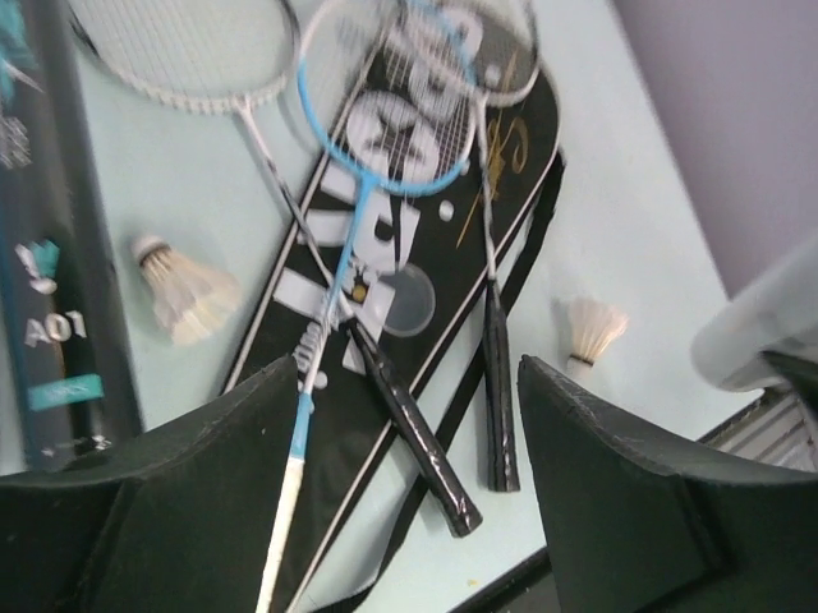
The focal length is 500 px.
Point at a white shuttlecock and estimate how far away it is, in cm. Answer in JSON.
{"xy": [197, 296], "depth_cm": 34.1}
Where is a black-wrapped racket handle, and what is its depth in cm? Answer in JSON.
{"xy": [504, 475], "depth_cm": 46.0}
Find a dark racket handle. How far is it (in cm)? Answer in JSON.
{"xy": [462, 511], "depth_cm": 41.7}
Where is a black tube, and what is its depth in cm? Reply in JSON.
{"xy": [64, 318], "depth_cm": 29.4}
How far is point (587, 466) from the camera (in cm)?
9.2
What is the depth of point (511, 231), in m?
0.541
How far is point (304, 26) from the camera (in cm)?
48.6
